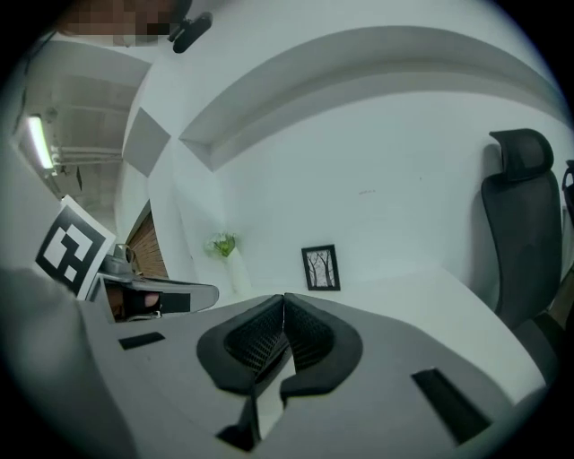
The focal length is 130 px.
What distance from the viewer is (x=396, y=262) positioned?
346 millimetres

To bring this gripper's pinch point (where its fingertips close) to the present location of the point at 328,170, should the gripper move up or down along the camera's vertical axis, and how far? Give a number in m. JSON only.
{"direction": "up", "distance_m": 0.224}

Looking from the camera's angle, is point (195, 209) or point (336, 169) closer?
point (336, 169)

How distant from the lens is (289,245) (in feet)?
1.57

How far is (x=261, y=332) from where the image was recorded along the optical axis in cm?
7.0

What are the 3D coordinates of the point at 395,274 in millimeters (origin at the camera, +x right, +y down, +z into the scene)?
(349, 155, 351)

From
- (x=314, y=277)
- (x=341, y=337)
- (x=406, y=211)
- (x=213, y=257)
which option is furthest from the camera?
(x=213, y=257)

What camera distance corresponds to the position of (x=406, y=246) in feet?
1.08

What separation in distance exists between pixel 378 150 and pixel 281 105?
1.228 ft

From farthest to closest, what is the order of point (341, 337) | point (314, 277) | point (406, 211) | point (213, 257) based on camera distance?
1. point (213, 257)
2. point (314, 277)
3. point (406, 211)
4. point (341, 337)

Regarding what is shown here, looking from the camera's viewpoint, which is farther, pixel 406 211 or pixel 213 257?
pixel 213 257

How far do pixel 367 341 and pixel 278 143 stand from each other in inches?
20.60

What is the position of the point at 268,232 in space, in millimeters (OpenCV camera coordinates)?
(-68, 24, 504)

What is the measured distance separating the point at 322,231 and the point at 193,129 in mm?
646

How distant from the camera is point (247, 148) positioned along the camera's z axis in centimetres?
48.3

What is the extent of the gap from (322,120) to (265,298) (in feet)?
1.64

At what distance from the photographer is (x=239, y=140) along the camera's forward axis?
1.615 feet

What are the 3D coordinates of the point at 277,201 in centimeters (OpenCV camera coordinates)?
(-3.2, -8.9, 47.1)

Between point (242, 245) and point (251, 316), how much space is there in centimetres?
52.7

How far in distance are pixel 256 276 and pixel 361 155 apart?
0.59 meters

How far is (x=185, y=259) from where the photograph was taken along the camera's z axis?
0.45m

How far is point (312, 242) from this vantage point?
0.45 metres

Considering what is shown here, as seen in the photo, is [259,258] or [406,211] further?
[259,258]

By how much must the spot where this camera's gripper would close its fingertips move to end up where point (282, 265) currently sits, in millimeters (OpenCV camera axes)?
(-7, 97, 395)

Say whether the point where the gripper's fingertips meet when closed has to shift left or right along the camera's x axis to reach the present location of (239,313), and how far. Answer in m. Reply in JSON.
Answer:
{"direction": "left", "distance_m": 0.021}

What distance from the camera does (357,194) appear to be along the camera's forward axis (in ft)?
1.22

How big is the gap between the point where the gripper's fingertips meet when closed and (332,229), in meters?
0.34
